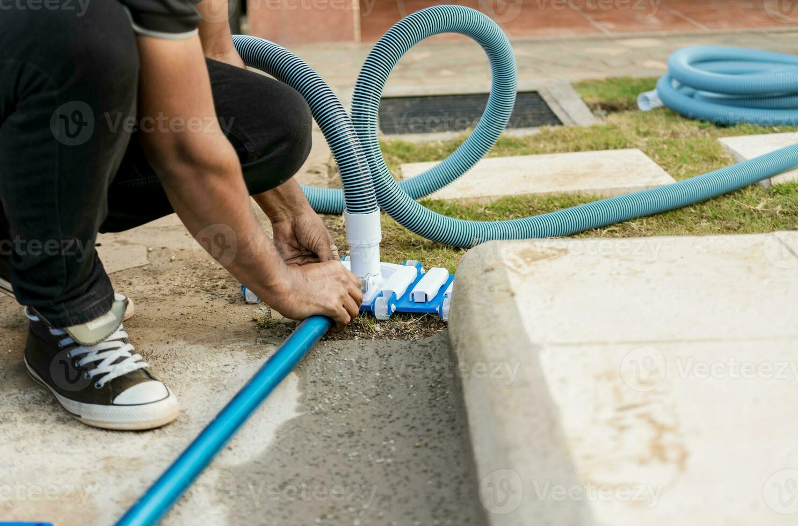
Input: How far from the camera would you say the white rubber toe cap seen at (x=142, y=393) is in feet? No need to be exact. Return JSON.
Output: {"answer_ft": 5}
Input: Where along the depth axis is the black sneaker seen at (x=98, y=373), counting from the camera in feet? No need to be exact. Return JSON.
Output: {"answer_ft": 5}
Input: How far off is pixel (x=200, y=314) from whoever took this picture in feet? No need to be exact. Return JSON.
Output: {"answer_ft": 6}
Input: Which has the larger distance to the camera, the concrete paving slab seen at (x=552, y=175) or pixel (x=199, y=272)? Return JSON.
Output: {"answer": "concrete paving slab seen at (x=552, y=175)"}
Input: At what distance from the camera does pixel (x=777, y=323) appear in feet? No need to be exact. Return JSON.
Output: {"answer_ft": 5}
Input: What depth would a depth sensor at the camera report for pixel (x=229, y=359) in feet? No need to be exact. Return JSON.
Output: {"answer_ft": 6}
